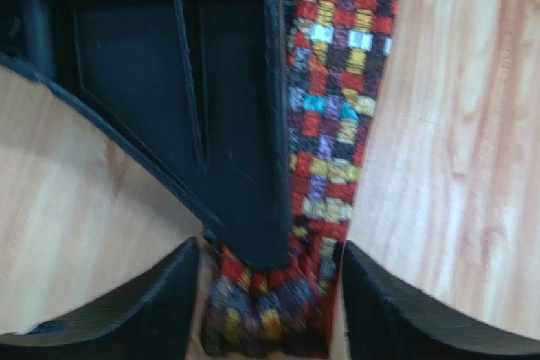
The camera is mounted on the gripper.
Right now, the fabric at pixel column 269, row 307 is 0.9 inches from the gripper tips.
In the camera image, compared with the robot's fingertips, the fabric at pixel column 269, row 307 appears lower.
